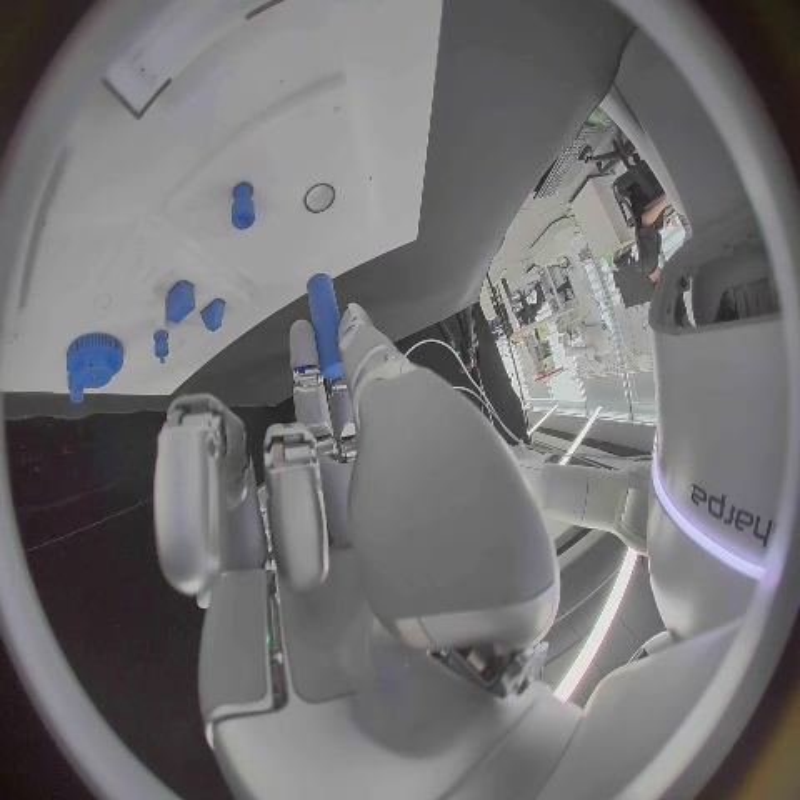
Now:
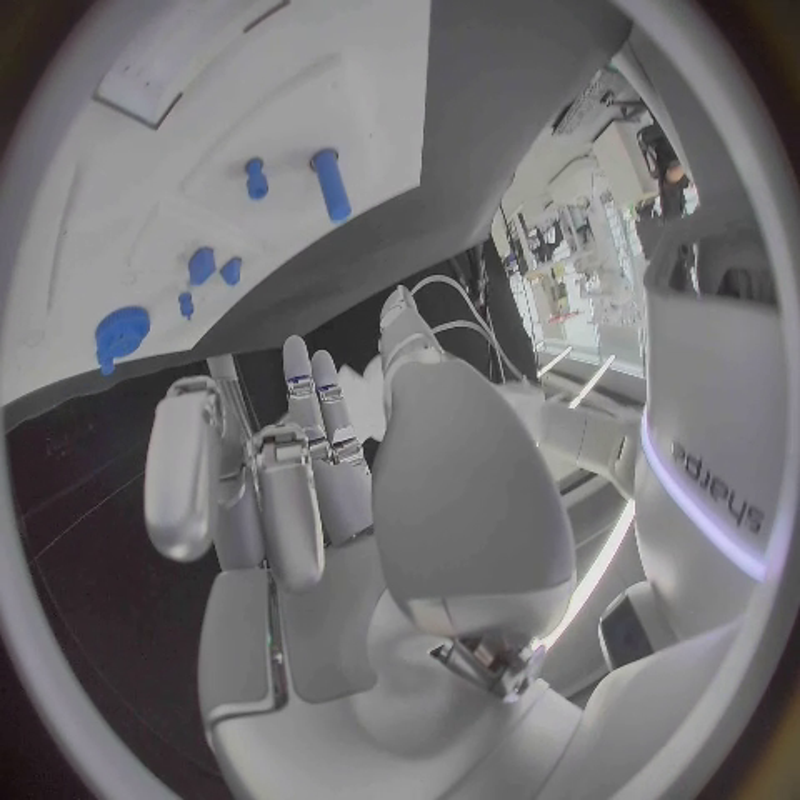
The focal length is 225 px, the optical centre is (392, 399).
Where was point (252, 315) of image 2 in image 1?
[236, 369]
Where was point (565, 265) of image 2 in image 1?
[548, 325]
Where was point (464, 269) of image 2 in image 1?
[454, 333]
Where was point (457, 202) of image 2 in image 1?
[452, 262]
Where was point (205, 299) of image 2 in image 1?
[185, 341]
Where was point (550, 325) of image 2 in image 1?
[537, 385]
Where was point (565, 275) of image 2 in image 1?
[549, 335]
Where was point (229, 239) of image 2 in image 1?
[211, 275]
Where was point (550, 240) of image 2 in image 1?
[533, 302]
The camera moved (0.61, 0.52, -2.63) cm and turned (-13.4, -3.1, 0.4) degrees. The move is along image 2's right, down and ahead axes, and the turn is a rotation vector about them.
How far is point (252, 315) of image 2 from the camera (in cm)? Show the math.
Match in image 1: (236, 369)
Lens distortion: too large to triangulate
Depth ~ 33.5 cm
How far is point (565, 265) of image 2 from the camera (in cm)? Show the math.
Match in image 1: (548, 325)
Lens distortion: too large to triangulate
Depth ~ 263.2 cm
